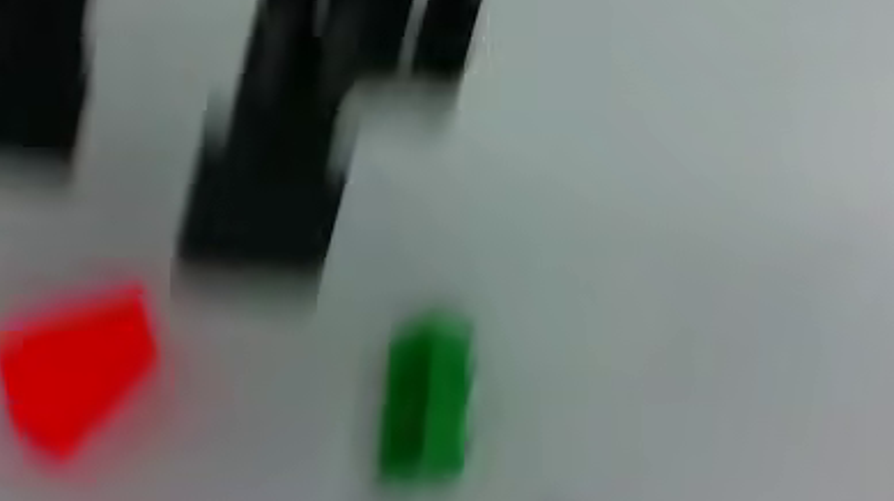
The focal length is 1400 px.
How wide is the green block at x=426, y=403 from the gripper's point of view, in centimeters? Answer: 1.6 centimeters
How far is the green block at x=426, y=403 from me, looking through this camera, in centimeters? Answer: 26.5 centimeters
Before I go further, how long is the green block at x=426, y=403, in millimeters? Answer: 32 millimeters
